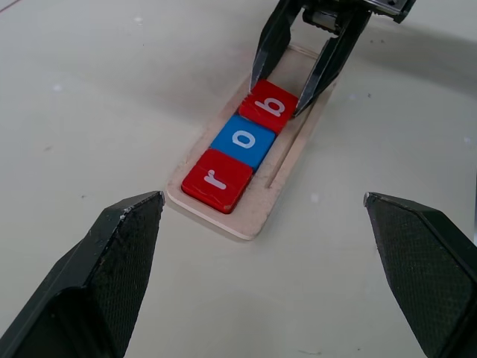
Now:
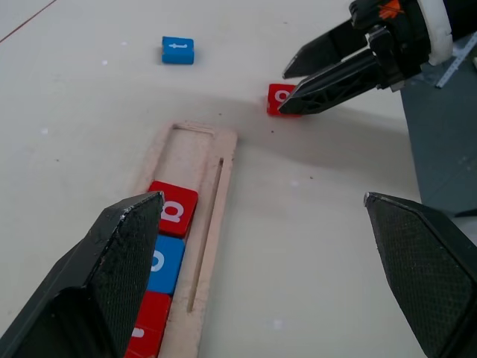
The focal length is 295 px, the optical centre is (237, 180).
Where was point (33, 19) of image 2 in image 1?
out of view
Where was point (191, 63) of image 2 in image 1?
out of view
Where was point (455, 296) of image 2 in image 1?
on the gripper
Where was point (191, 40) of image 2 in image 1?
out of view
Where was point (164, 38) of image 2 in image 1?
out of view
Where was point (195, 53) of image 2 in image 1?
out of view
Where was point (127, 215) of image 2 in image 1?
on the gripper
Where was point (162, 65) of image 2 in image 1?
out of view
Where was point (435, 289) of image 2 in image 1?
on the gripper
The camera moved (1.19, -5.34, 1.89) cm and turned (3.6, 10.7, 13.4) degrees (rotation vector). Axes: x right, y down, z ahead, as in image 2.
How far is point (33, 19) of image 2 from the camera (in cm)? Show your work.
Match in image 1: out of view, so can't triangulate
Depth ≈ 28.9 cm
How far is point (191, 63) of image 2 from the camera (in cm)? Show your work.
Match in image 1: out of view, so can't triangulate
Depth ≈ 27.7 cm
